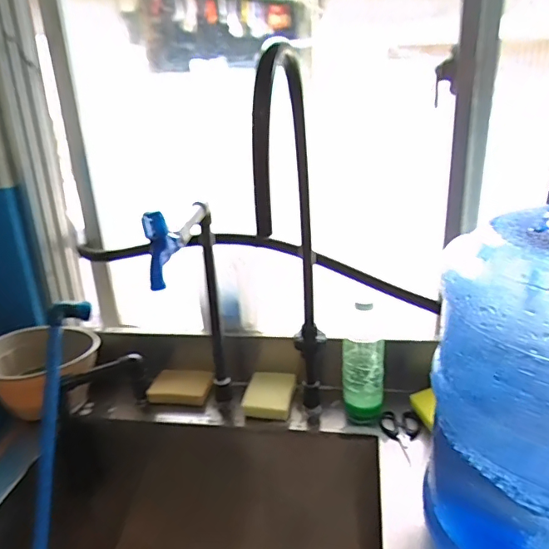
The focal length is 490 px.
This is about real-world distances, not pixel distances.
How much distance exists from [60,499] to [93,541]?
113 mm

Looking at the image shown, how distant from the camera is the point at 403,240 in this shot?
1.160m

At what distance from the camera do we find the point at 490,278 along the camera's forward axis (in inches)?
15.90

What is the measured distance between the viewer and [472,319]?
0.419 metres

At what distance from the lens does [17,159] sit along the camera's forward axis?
86.8 centimetres

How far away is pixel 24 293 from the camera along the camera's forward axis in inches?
36.86

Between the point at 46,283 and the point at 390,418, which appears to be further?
the point at 46,283

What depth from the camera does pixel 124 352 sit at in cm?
91.1

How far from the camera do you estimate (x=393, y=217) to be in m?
1.141

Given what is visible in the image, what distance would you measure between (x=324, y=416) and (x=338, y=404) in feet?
0.096

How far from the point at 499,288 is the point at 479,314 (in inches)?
1.06

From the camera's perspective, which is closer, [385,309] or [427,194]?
[385,309]

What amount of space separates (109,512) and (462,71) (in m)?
0.978

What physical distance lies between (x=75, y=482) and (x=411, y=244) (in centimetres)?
84.8

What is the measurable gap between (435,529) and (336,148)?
97.8 cm

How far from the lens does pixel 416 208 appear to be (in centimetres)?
105.0

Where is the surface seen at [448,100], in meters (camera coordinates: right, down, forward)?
(0.264, -0.264, 0.751)

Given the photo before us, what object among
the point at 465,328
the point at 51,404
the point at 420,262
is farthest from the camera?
the point at 420,262

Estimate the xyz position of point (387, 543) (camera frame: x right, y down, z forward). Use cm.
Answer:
(13.4, 32.1, 59.0)

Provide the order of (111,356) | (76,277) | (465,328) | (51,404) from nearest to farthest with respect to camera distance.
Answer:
1. (465,328)
2. (51,404)
3. (111,356)
4. (76,277)

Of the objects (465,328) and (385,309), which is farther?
(385,309)

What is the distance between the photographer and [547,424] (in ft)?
1.308

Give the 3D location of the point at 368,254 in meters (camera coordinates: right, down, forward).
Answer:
(0.240, -0.052, 1.270)
